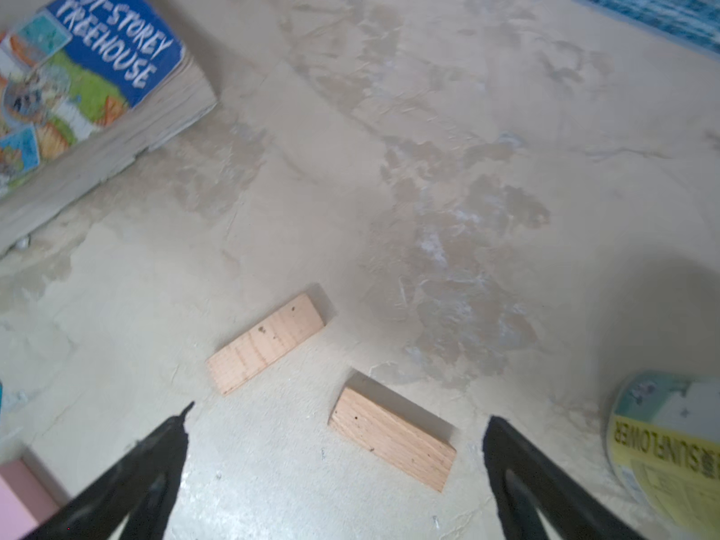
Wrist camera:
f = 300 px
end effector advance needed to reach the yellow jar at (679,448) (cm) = 3.5
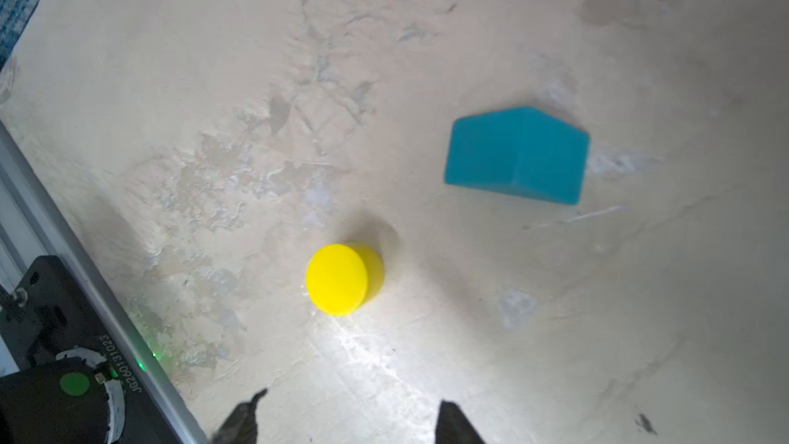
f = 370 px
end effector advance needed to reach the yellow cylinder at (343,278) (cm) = 7.2
